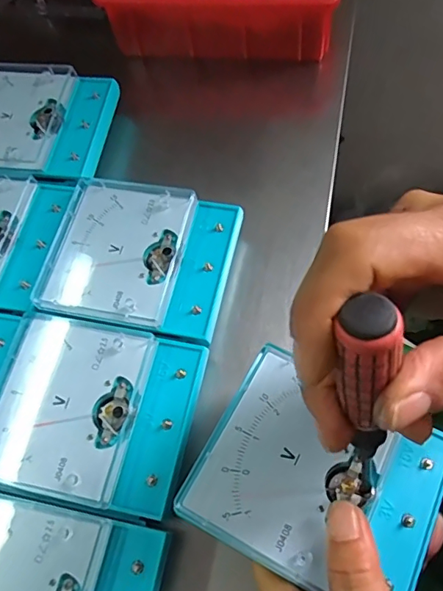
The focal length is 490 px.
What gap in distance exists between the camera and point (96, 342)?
30.0cm

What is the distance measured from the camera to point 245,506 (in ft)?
0.766

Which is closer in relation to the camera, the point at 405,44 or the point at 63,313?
the point at 63,313

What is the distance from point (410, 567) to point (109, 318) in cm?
20.9

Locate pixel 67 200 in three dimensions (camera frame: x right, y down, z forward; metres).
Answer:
(-0.109, -0.067, 0.354)

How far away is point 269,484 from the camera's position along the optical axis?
0.783 ft

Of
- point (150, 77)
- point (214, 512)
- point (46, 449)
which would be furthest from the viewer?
point (150, 77)

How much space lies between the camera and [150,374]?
0.294m

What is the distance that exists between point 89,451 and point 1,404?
0.202ft

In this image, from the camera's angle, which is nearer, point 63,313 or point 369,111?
point 63,313

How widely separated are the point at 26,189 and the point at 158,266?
0.395 ft

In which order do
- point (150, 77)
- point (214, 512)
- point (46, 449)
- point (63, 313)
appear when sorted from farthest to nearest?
1. point (150, 77)
2. point (63, 313)
3. point (46, 449)
4. point (214, 512)

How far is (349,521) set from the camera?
0.211m

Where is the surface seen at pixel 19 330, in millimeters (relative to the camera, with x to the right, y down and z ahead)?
(-125, 22, 314)

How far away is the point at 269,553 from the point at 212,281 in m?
0.160

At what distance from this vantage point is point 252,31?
40.6 centimetres

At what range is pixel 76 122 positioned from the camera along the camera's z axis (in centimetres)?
38.3

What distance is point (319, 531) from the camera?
22.6 cm

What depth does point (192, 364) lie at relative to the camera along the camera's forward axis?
296mm

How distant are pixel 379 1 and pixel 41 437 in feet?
2.309

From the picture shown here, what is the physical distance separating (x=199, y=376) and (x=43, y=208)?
16.7cm

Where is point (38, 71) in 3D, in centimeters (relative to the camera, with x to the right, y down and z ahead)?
(-14.6, -17.9, 40.4)

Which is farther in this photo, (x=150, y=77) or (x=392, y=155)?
(x=392, y=155)
